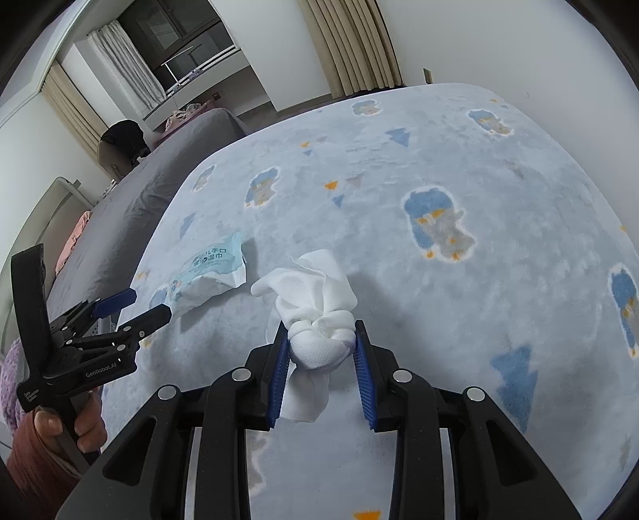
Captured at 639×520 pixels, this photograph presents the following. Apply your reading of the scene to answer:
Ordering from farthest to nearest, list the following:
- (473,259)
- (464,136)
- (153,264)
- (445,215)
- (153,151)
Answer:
(153,151) → (153,264) → (464,136) → (445,215) → (473,259)

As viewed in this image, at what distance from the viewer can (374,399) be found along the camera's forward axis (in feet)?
0.223

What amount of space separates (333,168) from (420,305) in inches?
7.83

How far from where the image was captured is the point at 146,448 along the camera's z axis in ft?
0.141

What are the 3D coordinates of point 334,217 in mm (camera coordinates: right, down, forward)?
(13, -53, 232)

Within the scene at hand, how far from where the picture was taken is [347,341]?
0.323 feet

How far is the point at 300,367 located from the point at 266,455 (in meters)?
0.102

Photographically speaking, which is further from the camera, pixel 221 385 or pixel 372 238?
pixel 372 238

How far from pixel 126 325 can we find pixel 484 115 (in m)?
0.492

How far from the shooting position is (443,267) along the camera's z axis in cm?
16.5

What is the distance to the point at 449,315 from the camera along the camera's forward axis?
0.147 meters

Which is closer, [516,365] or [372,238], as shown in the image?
[516,365]

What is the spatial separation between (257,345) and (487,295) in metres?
0.178

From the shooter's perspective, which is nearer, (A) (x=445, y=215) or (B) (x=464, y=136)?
(A) (x=445, y=215)

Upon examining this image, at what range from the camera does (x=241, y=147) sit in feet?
1.475

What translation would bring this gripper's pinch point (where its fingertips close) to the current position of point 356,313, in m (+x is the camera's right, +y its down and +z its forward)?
(0.025, -0.008, 0.044)

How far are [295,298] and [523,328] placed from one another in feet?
0.487

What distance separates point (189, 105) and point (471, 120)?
8.402 ft

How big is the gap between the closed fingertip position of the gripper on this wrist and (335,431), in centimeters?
6.5

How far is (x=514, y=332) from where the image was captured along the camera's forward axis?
12.1 centimetres

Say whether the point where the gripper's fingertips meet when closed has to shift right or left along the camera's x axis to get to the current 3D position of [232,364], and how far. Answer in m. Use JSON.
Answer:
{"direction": "left", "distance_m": 0.076}

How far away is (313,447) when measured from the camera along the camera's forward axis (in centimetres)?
13.2

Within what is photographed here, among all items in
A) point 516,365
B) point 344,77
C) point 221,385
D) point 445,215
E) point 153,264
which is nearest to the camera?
point 221,385

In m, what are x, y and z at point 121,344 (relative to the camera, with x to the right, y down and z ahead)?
(-0.143, 0.051, 0.128)

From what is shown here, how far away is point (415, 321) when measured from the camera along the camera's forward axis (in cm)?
15.4

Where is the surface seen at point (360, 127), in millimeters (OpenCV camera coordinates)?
(59, -217, 319)

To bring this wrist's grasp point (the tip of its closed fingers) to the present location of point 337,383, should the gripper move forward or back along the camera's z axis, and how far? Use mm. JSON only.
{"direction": "forward", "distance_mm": 22}
